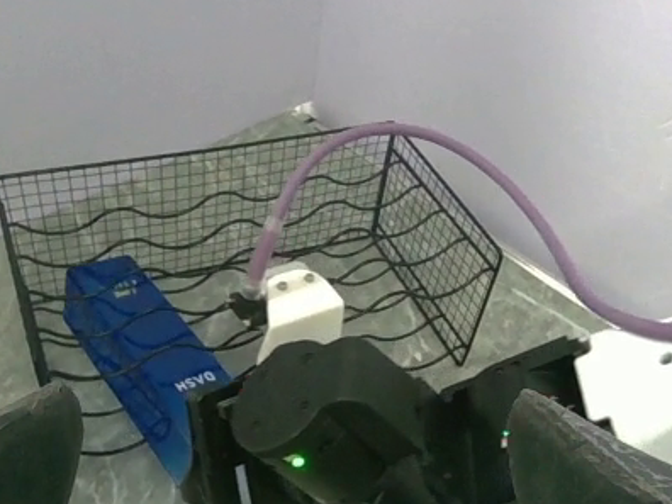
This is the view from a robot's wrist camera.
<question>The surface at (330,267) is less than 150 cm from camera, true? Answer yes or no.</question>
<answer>Yes</answer>
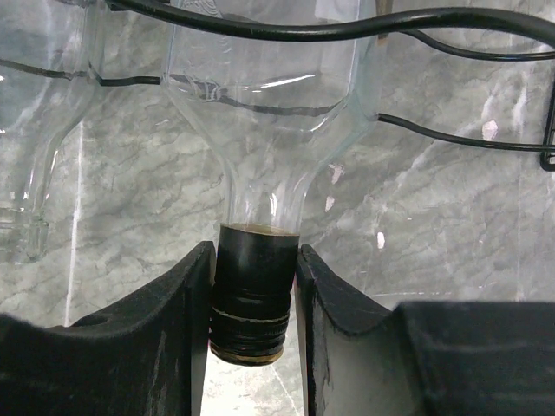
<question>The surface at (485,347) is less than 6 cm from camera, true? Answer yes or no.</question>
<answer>Yes</answer>
